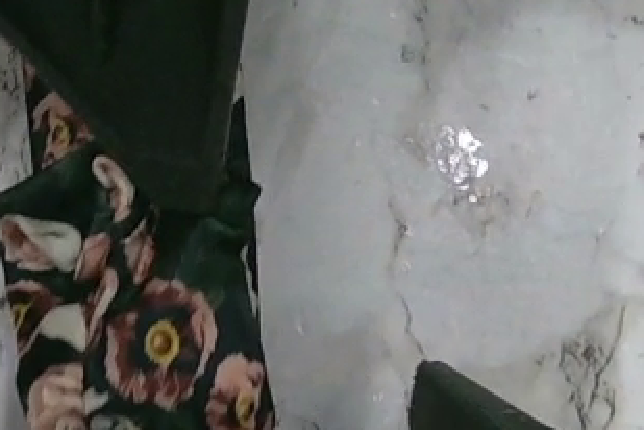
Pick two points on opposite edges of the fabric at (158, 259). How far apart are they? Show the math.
Actual size ≈ 4.9 cm
Edge pixels: (5, 271), (252, 253)
Apparent size = √((252 − 5)² + (271 − 253)²) = 248 px
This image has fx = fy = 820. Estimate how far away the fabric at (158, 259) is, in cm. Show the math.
Distance from the camera = focal length × actual size ÷ apparent size = 820 × 4.9 ÷ 248 = 16.2 cm
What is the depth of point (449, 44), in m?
0.182
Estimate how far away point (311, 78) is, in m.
0.182
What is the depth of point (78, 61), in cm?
14.3
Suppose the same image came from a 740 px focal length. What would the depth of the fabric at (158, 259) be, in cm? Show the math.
Distance from the camera = focal length × actual size ÷ apparent size = 740 × 4.9 ÷ 248 = 14.6 cm
